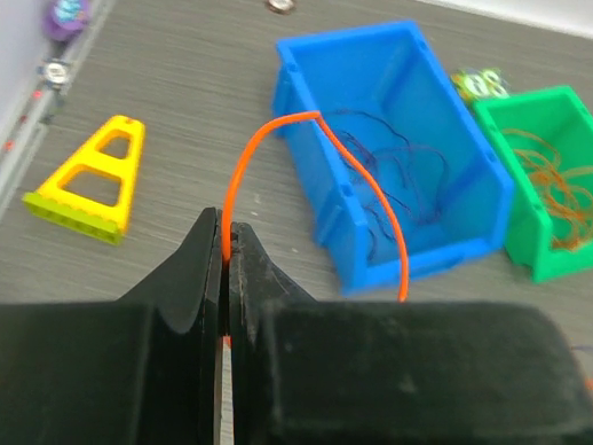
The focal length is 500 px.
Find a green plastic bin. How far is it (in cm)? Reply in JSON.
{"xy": [548, 112], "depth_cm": 52.7}
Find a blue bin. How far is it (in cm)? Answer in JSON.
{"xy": [363, 75], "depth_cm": 54.3}
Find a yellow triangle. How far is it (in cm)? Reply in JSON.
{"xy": [96, 218], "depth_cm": 46.4}
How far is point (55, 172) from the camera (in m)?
0.517
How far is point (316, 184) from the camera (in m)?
0.479
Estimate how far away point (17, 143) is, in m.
0.549
